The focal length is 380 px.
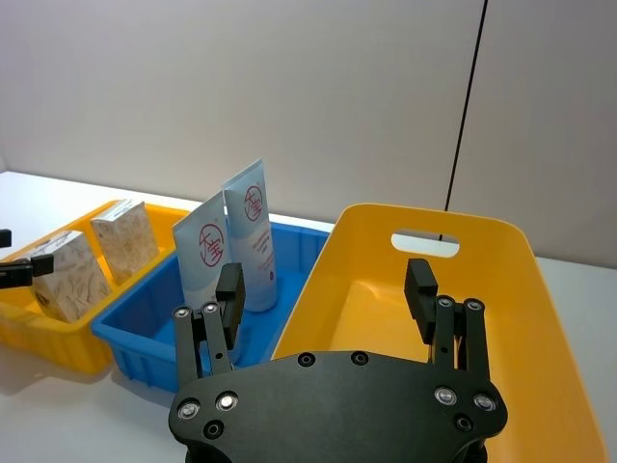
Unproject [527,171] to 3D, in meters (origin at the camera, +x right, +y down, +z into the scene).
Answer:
(0.290, -0.078, 0.501)

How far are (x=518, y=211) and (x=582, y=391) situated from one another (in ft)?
1.253

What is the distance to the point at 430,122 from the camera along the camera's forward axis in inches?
20.19

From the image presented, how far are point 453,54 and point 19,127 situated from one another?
2.673 feet

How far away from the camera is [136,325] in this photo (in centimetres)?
39.3

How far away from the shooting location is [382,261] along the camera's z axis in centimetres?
48.3

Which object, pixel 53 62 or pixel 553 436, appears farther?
pixel 53 62

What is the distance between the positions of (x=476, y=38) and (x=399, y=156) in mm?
175

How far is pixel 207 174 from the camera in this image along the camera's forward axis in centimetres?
68.0

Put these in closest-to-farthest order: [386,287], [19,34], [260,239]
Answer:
[260,239]
[386,287]
[19,34]

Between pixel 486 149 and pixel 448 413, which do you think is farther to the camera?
pixel 486 149

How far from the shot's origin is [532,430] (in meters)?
0.259

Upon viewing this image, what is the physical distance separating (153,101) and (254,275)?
393 mm

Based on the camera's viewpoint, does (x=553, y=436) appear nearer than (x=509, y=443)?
Yes

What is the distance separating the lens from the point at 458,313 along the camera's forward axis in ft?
0.505

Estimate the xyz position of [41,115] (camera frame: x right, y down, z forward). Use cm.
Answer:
(-51.6, -22.1, 72.1)

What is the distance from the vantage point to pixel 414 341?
0.421 metres

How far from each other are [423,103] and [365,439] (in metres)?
0.481

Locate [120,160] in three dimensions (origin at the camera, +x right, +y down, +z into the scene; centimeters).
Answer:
(-36.5, -13.3, 72.3)

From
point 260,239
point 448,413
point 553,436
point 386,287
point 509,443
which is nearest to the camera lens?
point 448,413

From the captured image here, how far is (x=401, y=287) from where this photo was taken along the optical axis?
477 millimetres

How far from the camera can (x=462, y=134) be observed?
51.0cm

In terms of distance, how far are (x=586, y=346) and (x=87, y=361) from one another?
53.5 centimetres
